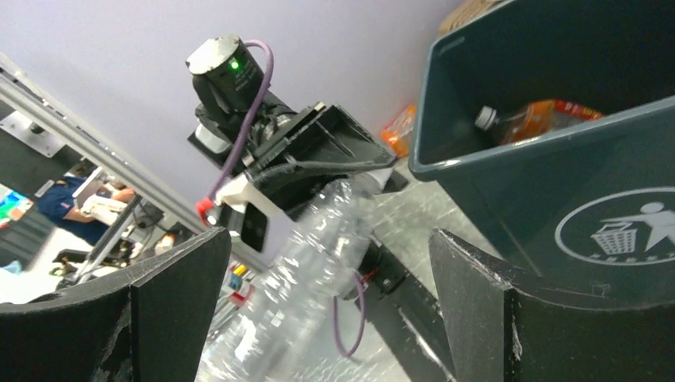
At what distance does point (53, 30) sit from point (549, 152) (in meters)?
0.885

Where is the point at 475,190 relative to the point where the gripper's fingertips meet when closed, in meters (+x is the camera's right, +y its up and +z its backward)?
(0.128, 0.018, -0.171)

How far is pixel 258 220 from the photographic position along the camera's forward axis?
1.110 feet

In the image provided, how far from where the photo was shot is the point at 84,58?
2.313 feet

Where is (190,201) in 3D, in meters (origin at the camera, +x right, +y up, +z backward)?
(-0.392, -0.031, -0.882)

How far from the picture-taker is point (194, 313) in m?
0.113

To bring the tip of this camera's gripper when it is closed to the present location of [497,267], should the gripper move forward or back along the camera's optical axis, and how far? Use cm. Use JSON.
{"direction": "back", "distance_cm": 5.5}

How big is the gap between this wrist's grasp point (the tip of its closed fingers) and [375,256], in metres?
0.622

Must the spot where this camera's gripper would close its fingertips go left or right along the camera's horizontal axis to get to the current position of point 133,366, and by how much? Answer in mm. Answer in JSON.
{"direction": "left", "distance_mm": 44}

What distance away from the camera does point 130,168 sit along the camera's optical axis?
0.778 meters

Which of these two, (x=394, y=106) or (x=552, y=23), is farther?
(x=394, y=106)

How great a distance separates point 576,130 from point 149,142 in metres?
0.839

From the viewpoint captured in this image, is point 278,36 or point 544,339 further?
point 278,36

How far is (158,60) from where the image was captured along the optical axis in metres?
0.751

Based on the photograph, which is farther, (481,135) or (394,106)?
(394,106)

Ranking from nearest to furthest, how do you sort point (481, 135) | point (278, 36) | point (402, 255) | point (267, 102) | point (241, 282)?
point (267, 102) < point (481, 135) < point (402, 255) < point (278, 36) < point (241, 282)

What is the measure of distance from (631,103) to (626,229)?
0.253 meters

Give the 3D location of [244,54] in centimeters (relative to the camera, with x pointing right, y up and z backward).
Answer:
(-9.3, 12.7, -32.3)

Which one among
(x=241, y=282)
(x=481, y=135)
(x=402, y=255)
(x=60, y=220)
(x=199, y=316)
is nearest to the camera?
(x=199, y=316)

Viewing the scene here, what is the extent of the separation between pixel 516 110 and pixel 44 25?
0.875m

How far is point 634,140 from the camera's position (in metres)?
0.237

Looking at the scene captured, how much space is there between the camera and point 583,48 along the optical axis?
0.435 meters

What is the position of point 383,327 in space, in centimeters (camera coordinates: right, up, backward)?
(7.3, -25.7, -64.1)

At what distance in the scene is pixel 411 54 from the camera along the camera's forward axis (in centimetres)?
94.0

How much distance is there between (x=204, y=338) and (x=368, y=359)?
1.863 feet

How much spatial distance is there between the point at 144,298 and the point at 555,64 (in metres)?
0.535

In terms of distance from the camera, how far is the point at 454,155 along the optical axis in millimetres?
409
